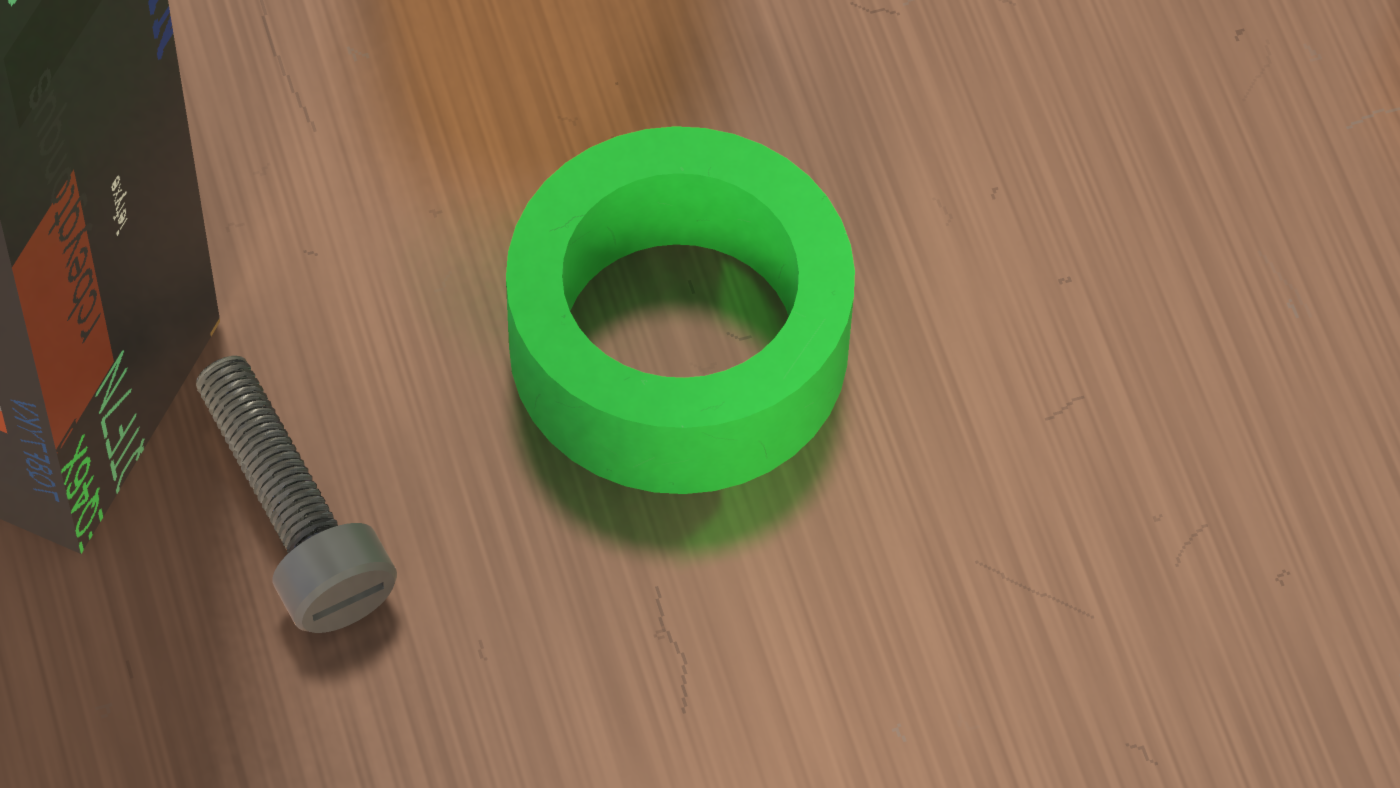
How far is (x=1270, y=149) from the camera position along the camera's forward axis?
61.8cm

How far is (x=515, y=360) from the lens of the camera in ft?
1.94

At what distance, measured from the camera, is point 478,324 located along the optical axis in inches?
23.69

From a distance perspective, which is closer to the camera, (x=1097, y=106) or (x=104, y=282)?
(x=104, y=282)

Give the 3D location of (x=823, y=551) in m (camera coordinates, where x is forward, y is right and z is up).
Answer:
(0.586, 0.017, -0.021)

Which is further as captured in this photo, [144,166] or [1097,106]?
[1097,106]

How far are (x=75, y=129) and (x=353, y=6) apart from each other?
0.11 meters

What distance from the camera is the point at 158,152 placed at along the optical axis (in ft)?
1.80

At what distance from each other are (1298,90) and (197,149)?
15.8 cm

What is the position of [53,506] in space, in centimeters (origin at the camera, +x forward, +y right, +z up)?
(57.3, -8.6, -1.5)

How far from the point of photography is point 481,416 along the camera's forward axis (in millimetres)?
595

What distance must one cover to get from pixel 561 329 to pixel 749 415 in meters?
0.03

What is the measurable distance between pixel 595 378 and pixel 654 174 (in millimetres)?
33

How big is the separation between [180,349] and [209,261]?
13 millimetres

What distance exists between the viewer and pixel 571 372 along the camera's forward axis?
1.892ft

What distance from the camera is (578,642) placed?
57.8cm

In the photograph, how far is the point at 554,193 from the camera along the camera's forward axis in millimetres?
590

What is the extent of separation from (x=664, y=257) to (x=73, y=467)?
9.2 cm

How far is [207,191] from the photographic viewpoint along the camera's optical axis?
2.006ft

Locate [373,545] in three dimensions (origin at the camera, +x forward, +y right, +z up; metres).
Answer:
(0.571, -0.043, -0.020)
